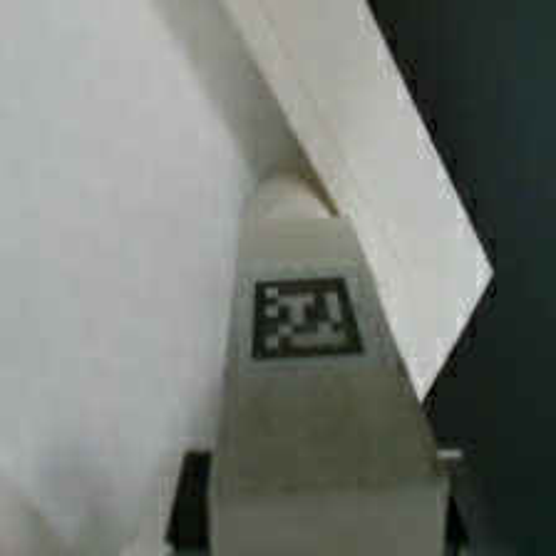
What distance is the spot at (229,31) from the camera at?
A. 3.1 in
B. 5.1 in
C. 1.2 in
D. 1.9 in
B.

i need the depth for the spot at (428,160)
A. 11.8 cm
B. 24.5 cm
A.

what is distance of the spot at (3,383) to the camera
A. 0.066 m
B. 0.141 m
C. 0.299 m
B.

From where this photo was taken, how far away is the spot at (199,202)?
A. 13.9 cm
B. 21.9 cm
A.

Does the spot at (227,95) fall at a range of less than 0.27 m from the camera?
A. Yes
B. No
A.

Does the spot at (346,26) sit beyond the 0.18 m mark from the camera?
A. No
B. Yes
A.

